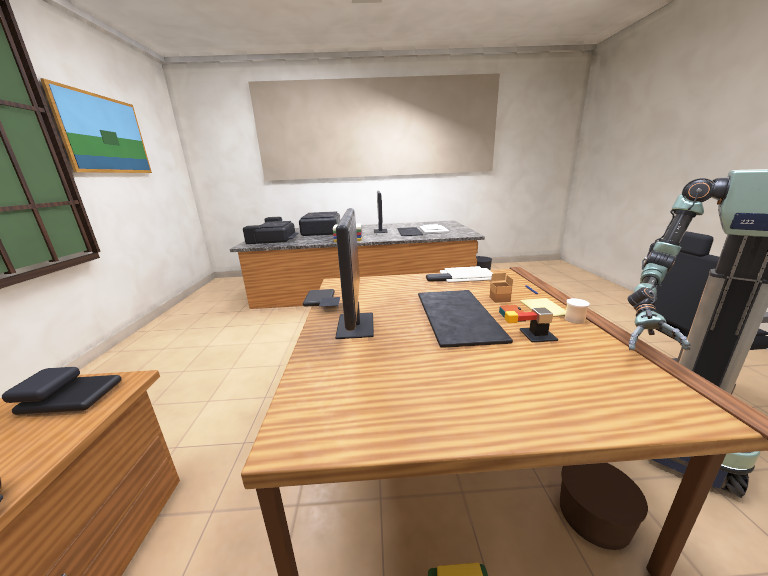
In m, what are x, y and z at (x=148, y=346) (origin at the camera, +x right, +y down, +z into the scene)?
(-2.277, 0.566, 2.982)

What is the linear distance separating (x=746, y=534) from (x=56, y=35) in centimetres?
557.9

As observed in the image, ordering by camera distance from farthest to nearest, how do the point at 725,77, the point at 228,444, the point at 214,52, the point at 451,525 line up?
the point at 214,52
the point at 725,77
the point at 228,444
the point at 451,525

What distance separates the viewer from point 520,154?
464.7cm

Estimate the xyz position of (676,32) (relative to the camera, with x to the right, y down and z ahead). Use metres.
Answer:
(2.943, -2.571, 3.103)

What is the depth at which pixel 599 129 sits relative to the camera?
13.760 ft

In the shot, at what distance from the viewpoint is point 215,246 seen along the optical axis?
489.5 cm

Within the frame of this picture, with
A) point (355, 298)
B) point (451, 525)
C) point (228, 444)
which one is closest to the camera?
point (355, 298)

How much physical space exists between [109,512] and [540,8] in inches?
196.63

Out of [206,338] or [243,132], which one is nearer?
[206,338]

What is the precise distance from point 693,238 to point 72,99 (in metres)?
4.760

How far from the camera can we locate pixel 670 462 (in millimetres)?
1535

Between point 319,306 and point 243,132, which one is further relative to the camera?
point 243,132

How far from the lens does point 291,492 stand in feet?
5.050

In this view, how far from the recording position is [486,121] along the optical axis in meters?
4.415

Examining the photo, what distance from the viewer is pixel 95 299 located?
2903 mm

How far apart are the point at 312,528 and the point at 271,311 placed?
2.614 metres

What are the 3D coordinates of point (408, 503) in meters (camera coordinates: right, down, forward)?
(0.116, 1.023, 1.465)

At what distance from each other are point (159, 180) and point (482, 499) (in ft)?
15.484

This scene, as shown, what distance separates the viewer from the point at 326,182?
4.648 metres

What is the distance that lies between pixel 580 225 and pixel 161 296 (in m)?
5.887

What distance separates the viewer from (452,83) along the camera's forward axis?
4.233 meters

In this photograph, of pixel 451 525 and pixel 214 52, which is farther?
pixel 214 52
